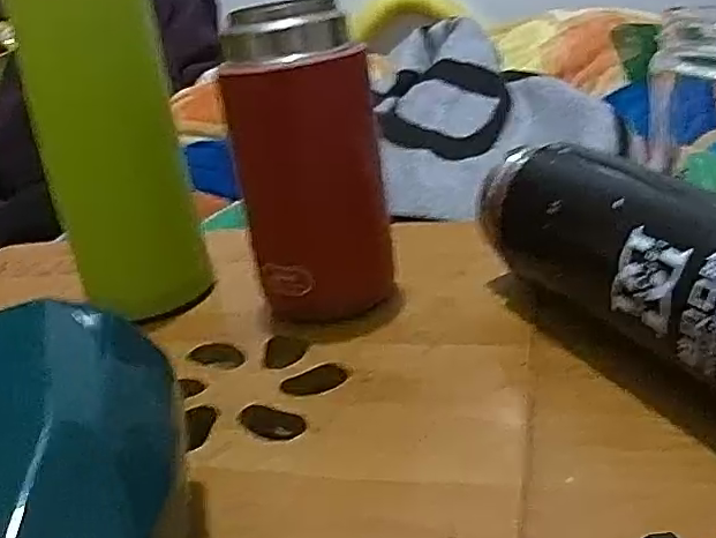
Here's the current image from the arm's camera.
Which object has less sideways clearance from the picture's left border, the green bottle at pixel [89, 47] or the red flask?
=> The green bottle
If the green bottle at pixel [89, 47] tows the red flask behind it, which way is the pair heading in the image, left or right?
=> Left
